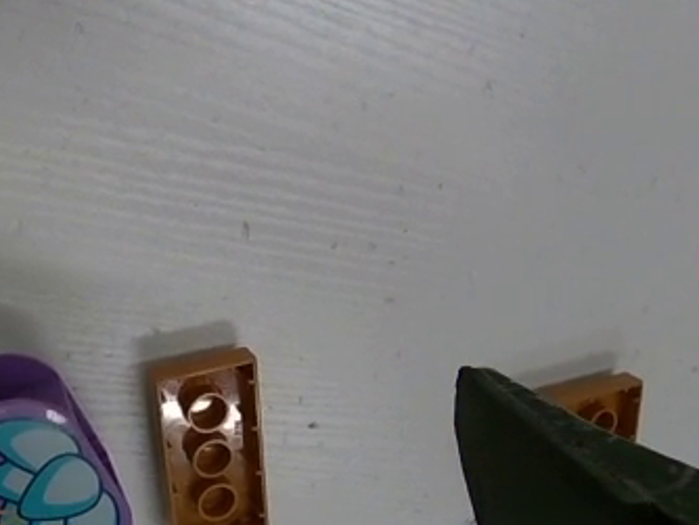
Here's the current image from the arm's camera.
the spot at pixel (x=691, y=256) depth estimate (mm): 330
the spot at pixel (x=436, y=224) depth estimate (mm): 272
the spot at pixel (x=641, y=118) depth estimate (mm): 299
the spot at pixel (x=216, y=80) depth estimate (mm): 226
the spot at pixel (x=645, y=53) depth estimate (mm): 291
the spot at pixel (x=448, y=507) depth estimate (mm): 311
the spot at pixel (x=455, y=229) z distance from camera (mm): 276
